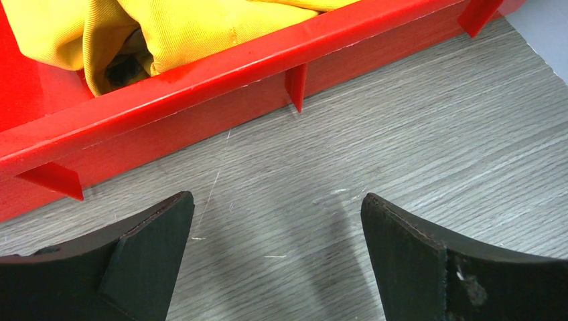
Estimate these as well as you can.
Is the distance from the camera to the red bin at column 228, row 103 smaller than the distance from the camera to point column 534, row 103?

yes

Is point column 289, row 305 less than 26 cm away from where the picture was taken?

yes

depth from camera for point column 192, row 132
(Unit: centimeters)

about 17.5 cm

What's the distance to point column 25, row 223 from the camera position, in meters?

about 0.176 m

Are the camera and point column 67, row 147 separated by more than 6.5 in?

no

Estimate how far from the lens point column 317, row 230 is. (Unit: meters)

about 0.173 m

